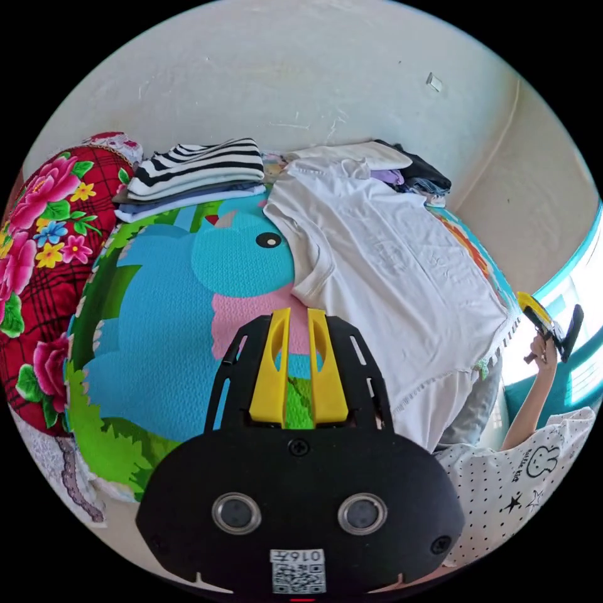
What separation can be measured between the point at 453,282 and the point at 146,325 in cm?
64.4

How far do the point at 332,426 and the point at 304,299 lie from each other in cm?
20.6

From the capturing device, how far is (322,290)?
0.267 metres

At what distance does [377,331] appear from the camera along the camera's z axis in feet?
0.820

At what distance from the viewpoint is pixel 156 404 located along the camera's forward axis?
15.1cm

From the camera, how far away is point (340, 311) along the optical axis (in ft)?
0.846

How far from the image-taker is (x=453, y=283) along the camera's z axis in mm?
355

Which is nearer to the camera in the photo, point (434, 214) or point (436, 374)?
point (436, 374)

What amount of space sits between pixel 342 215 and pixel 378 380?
42.4cm

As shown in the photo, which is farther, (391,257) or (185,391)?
(391,257)

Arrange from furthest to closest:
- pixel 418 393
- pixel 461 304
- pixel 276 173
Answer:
pixel 276 173 > pixel 461 304 > pixel 418 393

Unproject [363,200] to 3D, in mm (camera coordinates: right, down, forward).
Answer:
(181, -322, 456)

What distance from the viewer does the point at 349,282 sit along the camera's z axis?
291 mm

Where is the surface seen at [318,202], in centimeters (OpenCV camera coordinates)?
(3.9, -26.4, 39.8)

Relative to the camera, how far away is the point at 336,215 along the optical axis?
0.387 meters

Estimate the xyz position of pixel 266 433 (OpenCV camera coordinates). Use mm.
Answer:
(-12, 41, 49)

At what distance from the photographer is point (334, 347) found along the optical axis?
9.0 centimetres

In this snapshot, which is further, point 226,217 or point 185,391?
point 226,217

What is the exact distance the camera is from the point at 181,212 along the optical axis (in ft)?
1.082

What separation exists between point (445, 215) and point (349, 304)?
2.878 ft

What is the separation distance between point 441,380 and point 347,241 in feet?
1.030

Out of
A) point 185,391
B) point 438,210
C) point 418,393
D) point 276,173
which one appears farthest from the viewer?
point 438,210

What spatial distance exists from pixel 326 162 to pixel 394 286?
44.7 cm
